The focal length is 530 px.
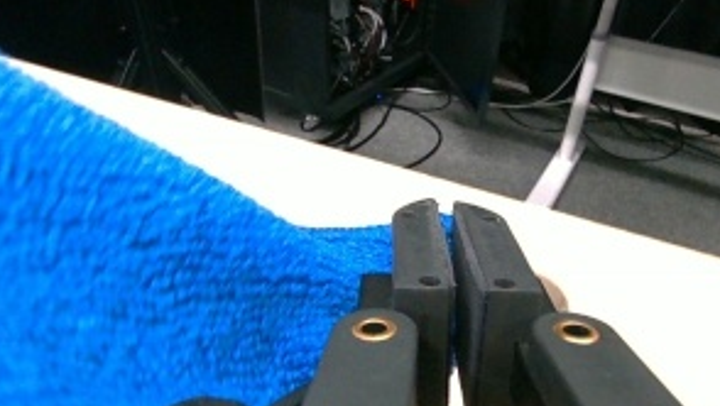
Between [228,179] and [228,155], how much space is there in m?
0.032

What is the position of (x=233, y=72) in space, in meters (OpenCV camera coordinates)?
(-0.347, -0.363, 1.534)

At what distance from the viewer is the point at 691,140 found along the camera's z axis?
1689 millimetres

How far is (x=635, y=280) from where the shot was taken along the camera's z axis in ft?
0.925

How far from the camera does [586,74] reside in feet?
4.501

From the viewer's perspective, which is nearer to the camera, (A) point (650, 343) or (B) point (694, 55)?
(A) point (650, 343)

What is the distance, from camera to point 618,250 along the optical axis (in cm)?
30.2

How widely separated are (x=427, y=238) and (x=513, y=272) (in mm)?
19

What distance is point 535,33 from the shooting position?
1.771 meters

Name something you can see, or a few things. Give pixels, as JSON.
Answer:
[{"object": "blue towel", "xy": [67, 304]}]

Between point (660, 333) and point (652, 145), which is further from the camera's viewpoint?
point (652, 145)

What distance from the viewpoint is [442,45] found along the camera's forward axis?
70.07 inches

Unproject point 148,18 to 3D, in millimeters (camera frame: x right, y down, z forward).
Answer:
(-503, -441, 1334)

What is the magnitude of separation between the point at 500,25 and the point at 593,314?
1226mm

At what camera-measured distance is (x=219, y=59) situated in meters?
1.517

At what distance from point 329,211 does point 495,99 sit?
5.604 feet

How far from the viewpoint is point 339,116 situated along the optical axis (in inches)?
65.05
